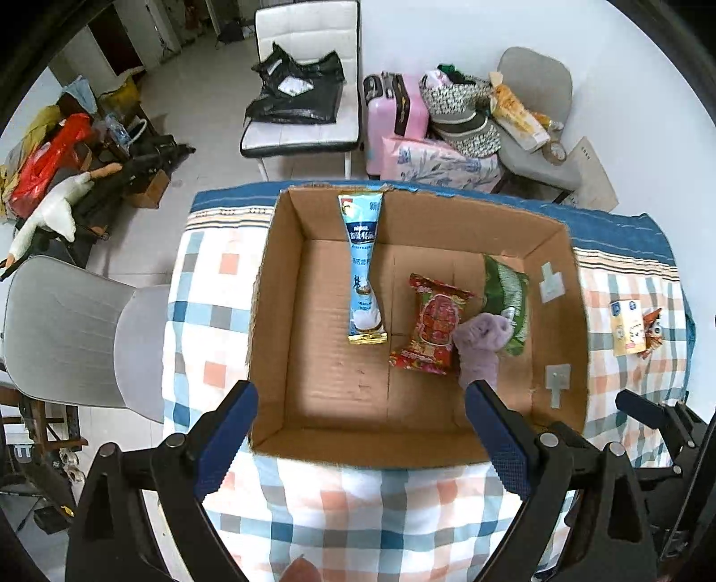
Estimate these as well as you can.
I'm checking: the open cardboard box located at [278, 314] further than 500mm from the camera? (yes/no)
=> no
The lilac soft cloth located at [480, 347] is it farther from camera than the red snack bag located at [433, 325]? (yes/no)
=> no
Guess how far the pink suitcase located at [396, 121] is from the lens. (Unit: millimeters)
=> around 836mm
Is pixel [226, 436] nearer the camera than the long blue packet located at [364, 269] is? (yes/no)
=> yes
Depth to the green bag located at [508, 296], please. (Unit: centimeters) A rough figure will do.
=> around 29cm
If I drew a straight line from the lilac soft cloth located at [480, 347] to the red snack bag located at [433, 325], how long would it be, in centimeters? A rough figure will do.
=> around 6cm
